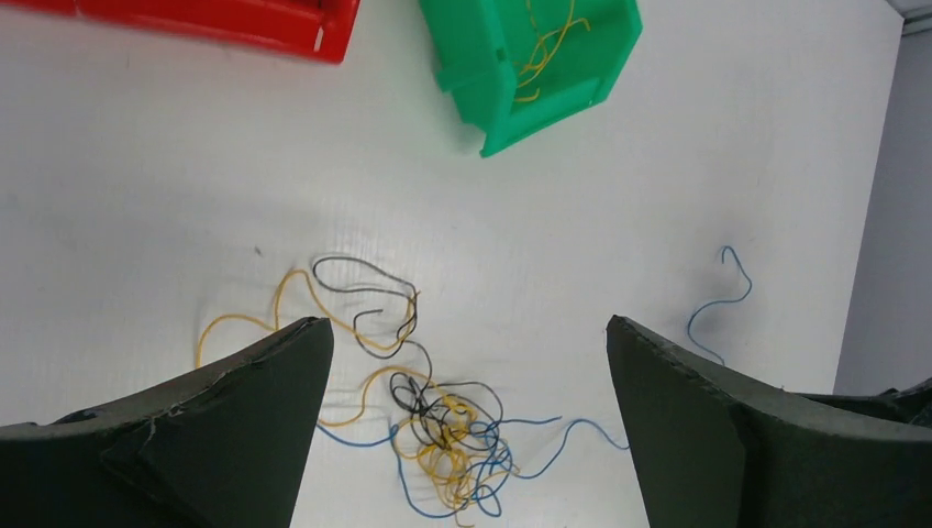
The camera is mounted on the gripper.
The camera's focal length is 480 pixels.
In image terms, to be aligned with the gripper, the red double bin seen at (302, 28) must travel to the right.
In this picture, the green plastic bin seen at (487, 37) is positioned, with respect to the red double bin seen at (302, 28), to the right.
